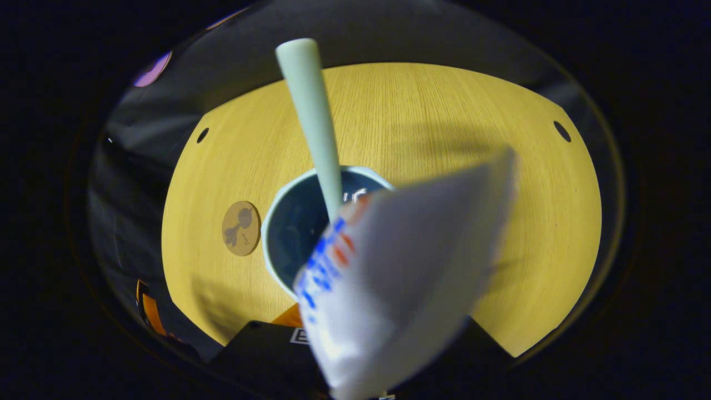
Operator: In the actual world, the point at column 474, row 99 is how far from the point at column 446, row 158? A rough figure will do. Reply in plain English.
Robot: From the point at column 474, row 99 to the point at column 446, row 158 it is 151 mm.
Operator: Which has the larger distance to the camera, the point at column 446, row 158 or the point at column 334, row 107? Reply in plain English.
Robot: Of the pair the point at column 446, row 158 and the point at column 334, row 107, the one farther out is the point at column 334, row 107.
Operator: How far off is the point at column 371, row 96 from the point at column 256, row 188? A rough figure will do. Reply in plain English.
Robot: The point at column 256, row 188 and the point at column 371, row 96 are 221 mm apart.
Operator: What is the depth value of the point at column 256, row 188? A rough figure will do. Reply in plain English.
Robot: From the viewpoint of this photo, the point at column 256, row 188 is 218 mm away.
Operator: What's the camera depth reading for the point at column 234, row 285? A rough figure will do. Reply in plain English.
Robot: From where the picture was taken, the point at column 234, row 285 is about 194 mm away.
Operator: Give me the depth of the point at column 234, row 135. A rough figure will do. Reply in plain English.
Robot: In this image, the depth of the point at column 234, row 135 is roughly 264 mm.
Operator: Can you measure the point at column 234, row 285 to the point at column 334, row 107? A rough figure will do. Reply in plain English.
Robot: As the crow flies, the point at column 234, row 285 to the point at column 334, row 107 is 337 mm.
